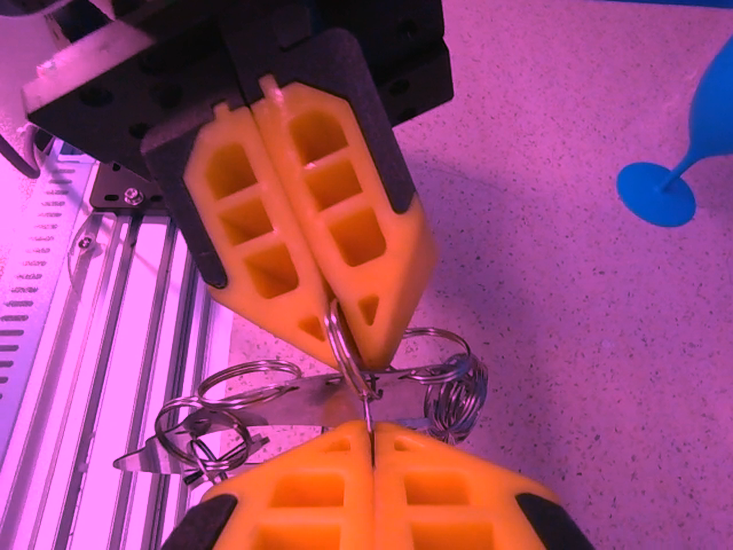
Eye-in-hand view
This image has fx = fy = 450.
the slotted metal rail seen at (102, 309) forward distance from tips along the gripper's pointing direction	206 millimeters.
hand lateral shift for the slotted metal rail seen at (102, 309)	Left 192 millimeters.
